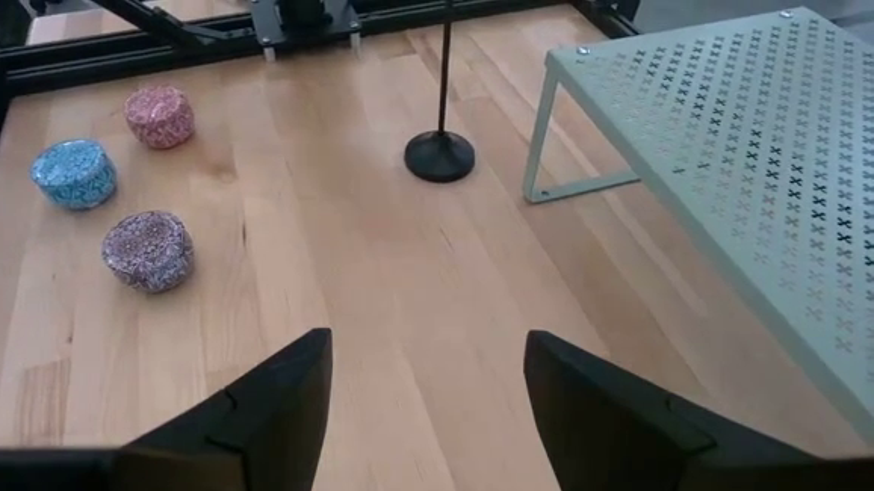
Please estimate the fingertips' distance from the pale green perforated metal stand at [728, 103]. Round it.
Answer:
That's about 31 centimetres.
